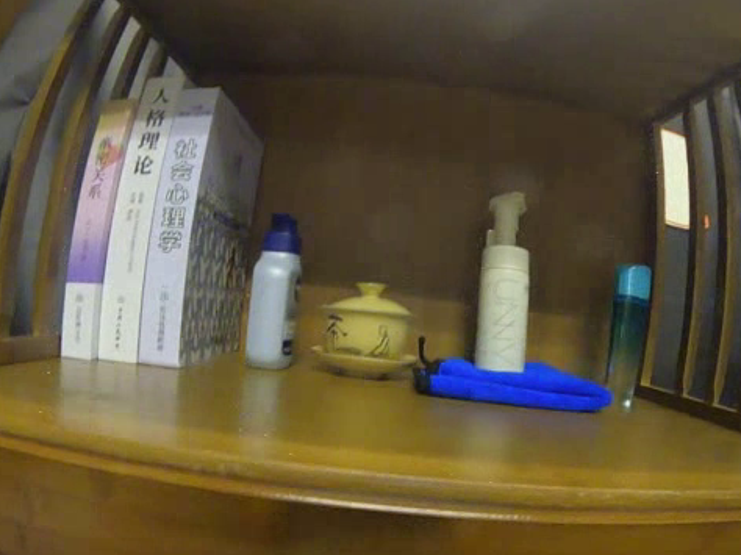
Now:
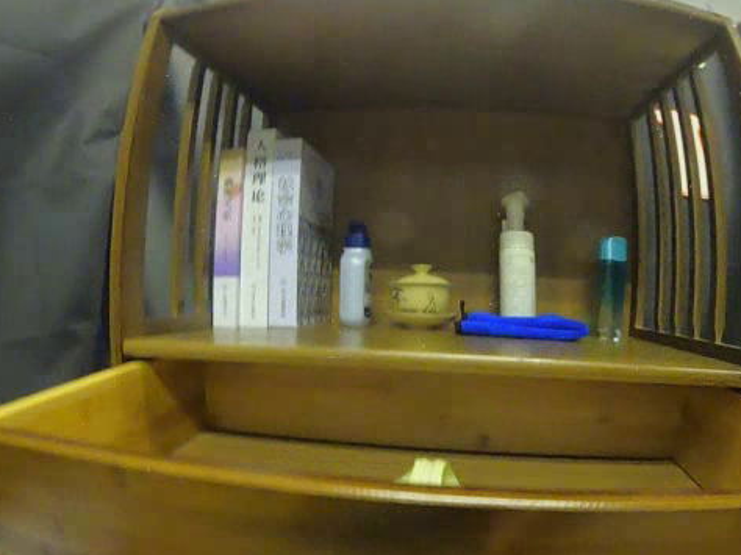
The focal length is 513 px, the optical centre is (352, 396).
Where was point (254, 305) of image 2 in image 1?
[119, 328]
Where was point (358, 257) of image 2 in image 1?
[281, 265]
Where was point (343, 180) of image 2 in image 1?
[273, 163]
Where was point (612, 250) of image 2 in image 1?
[632, 283]
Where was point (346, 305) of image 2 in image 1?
[257, 336]
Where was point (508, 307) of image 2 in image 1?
[488, 352]
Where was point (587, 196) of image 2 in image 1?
[593, 211]
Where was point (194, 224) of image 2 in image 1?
[42, 202]
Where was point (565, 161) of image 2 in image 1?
[570, 164]
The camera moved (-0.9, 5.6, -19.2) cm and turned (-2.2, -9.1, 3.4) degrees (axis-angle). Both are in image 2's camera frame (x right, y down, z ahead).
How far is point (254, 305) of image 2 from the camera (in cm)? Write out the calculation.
In image 1: (119, 328)
Lens distortion: too large to triangulate
Depth by eye ≈ 57.0 cm
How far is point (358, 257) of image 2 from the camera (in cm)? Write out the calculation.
In image 1: (281, 265)
Lens distortion: too large to triangulate
Depth by eye ≈ 57.9 cm
